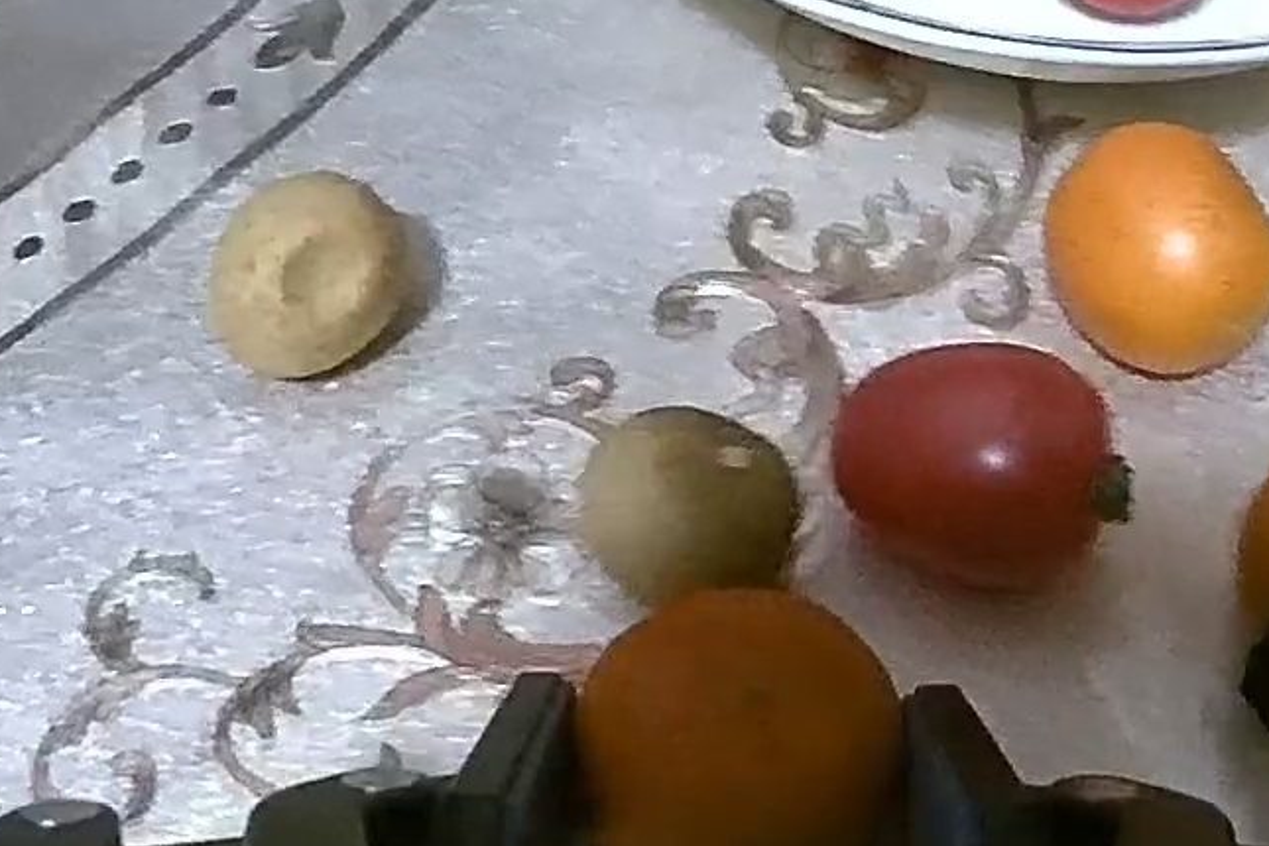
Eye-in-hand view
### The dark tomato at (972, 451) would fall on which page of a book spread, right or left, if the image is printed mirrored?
left

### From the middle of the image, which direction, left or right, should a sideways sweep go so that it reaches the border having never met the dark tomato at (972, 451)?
left

